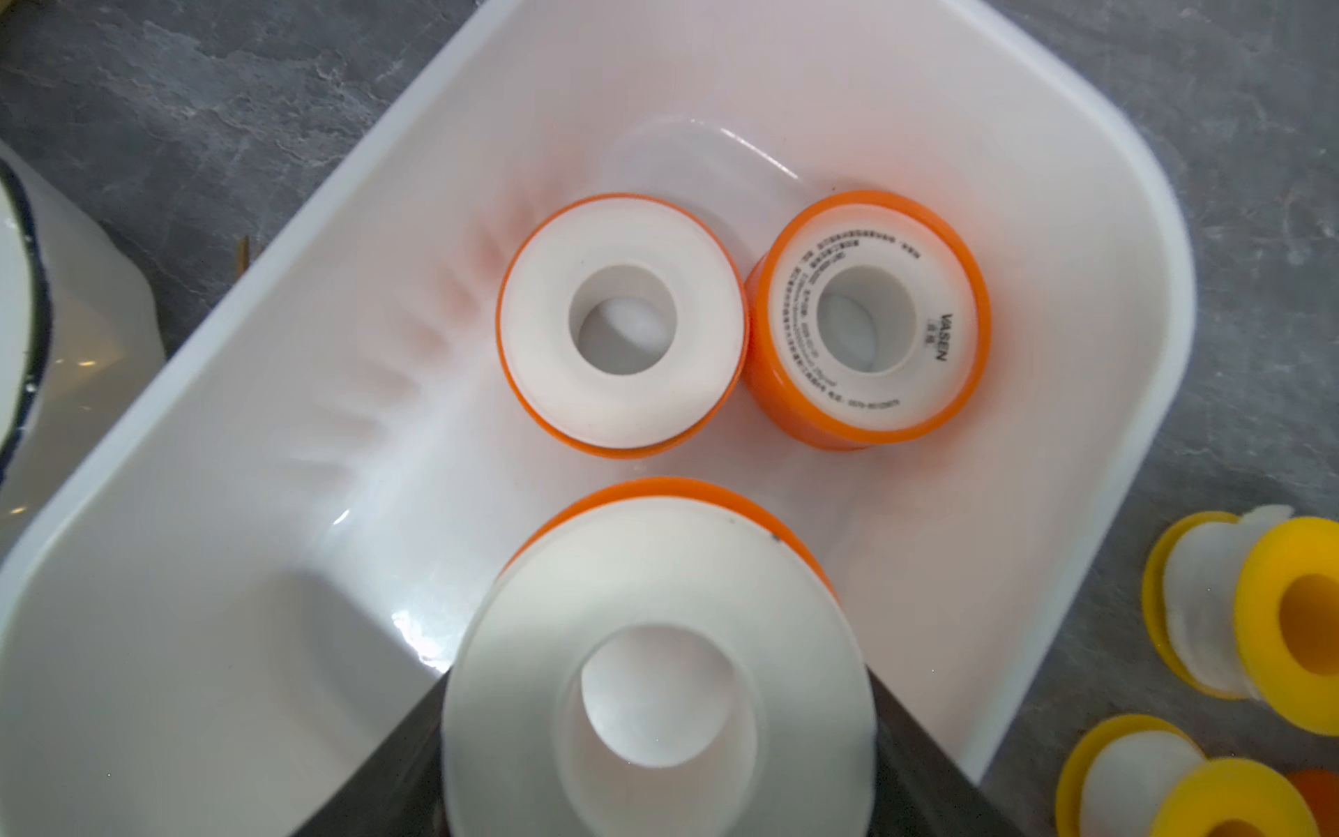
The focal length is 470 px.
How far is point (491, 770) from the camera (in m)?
0.067
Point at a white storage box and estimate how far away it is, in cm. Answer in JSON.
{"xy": [217, 580], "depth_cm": 11.3}
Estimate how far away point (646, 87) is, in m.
0.147
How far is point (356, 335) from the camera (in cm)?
11.2
